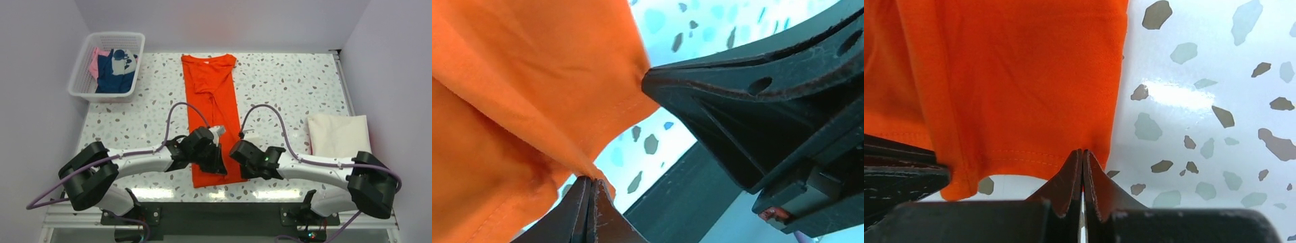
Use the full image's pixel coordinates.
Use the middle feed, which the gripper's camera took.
(1) distance from camera to the orange fabric at pixel (462, 52) in meters?
Solution: The orange fabric at pixel (462, 52) sits about 0.126 meters away.
(2) How far does the orange fabric at pixel (462, 52) sit to either side of the jaws in meters?
Solution: For the orange fabric at pixel (462, 52): 0.049 meters to the left.
